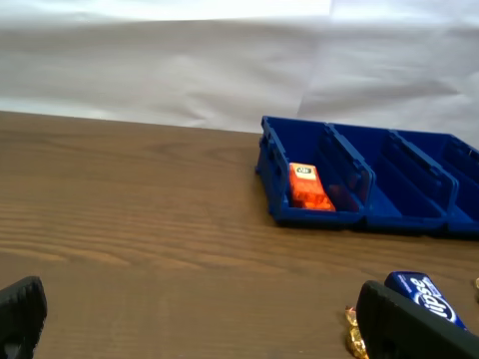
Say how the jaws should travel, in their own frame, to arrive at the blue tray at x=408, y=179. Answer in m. In the end effector's own frame, reaching the blue tray at x=408, y=179 takes a move of 0.27 meters right, 0.12 meters down and 0.33 meters forward.
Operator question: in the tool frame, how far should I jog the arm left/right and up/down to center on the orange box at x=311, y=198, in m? Move the gripper 0.12 meters right and 0.12 meters down.
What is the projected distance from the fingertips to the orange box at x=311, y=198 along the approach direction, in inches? About 11 inches, forward only.
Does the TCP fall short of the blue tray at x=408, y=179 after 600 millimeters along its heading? No
